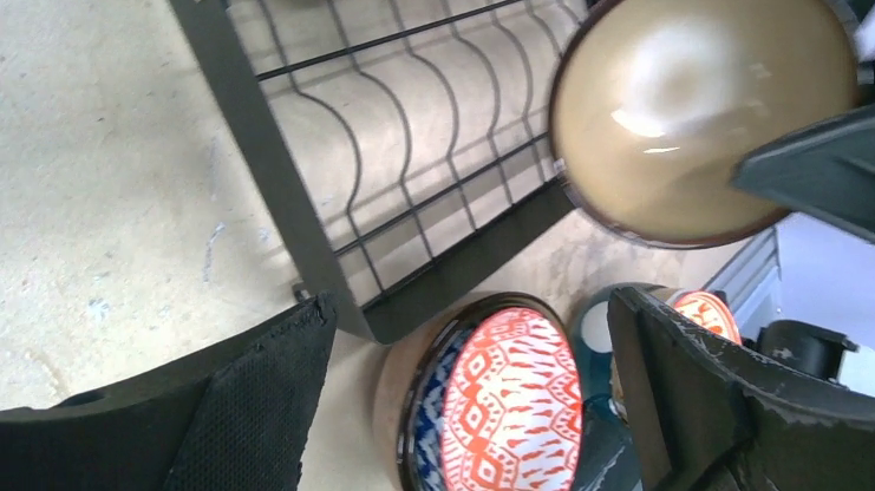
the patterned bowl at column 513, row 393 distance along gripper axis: 3.3 centimeters
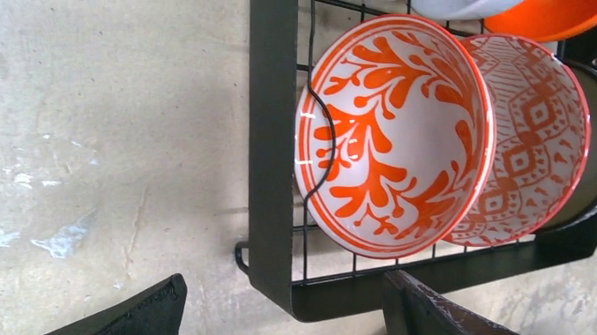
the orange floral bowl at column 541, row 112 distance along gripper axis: 9.1 centimeters
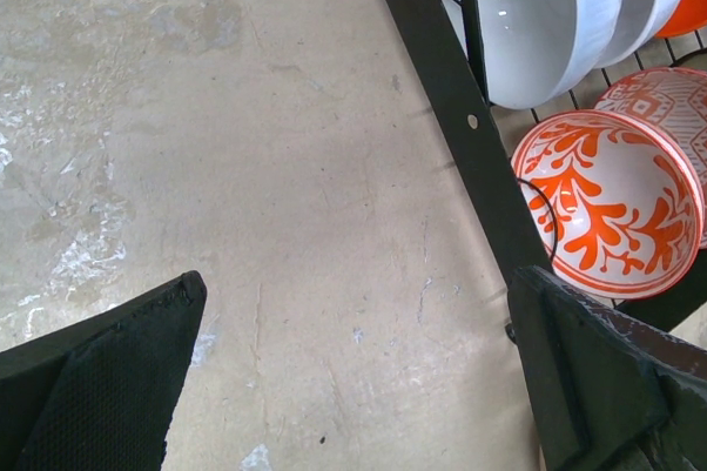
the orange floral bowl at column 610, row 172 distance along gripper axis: 11.7 centimeters
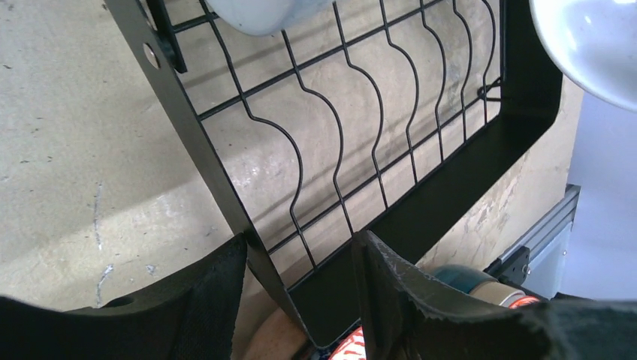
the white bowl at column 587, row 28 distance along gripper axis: 3.0 centimeters
